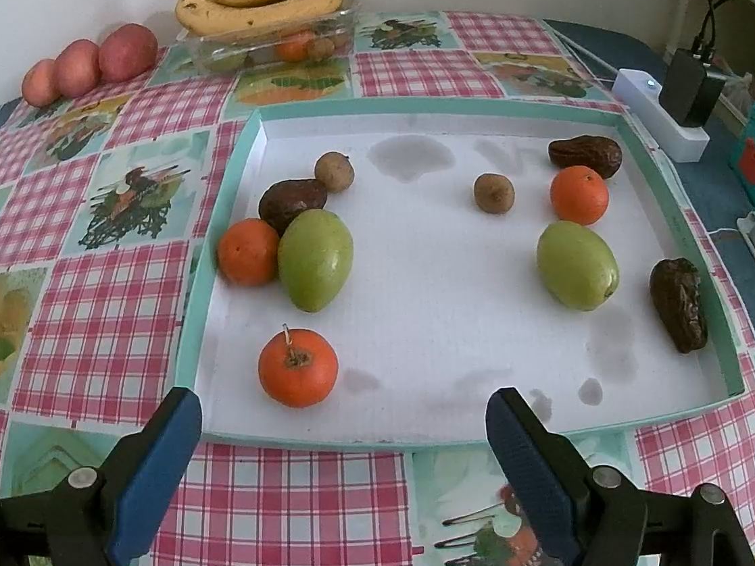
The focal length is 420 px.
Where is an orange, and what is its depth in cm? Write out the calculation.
Location: (249, 252)
Endpoints: (245, 286), (250, 218)
Apparent size = sqrt((250 - 245)^2 + (286 - 218)^2) = 68 px
Actual size ≈ 3.7 cm
Depth = focal length * actual size / apparent size = 420 * 3.7 / 68 = 22.9 cm
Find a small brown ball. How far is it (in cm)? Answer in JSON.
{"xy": [493, 193], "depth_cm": 23.2}
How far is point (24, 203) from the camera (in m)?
0.315
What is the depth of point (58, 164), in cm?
33.6
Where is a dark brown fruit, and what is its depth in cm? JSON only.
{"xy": [293, 203], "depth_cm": 22.5}
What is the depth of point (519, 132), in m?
0.281
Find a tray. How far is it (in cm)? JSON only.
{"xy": [674, 230], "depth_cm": 20.4}
